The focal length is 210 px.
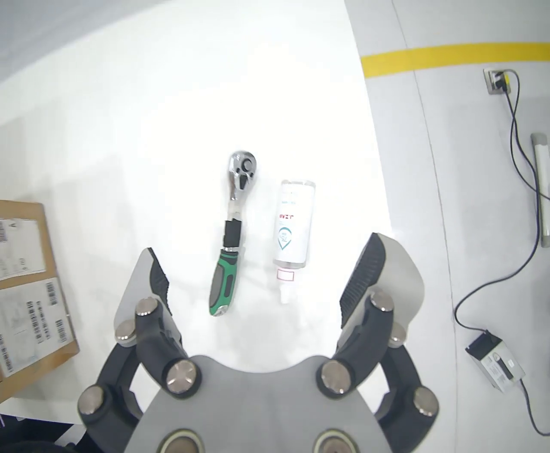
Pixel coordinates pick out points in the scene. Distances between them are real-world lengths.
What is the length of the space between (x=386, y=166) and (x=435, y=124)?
265 millimetres

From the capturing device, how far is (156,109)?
26.3cm

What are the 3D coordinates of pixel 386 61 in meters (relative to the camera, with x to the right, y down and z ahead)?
(0.483, -0.675, 0.789)

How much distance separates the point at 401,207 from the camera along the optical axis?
796 mm

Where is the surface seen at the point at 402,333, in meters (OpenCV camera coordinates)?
(0.053, 0.043, 0.081)

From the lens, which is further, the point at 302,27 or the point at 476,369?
the point at 476,369

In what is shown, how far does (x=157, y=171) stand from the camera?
0.883 feet

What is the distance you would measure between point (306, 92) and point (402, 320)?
0.260 m

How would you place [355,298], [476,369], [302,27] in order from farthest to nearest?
[476,369] → [302,27] → [355,298]

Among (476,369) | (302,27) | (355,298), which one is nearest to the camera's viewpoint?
(355,298)

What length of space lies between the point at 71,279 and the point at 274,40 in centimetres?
42.9

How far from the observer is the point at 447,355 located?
76.3cm

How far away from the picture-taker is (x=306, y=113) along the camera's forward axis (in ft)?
0.813

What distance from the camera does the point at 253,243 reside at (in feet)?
0.865

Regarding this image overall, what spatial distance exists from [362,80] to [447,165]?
79.7cm

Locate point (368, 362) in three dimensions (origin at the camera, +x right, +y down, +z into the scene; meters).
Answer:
(0.033, 0.045, 0.066)

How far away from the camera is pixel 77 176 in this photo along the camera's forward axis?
0.917 feet

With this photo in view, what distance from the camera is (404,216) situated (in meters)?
0.794

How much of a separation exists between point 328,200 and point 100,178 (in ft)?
1.002

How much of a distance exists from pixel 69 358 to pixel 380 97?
45.52 inches

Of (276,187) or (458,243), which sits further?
(458,243)

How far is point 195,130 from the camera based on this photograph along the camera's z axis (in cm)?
26.1

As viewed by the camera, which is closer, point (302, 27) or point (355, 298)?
point (355, 298)
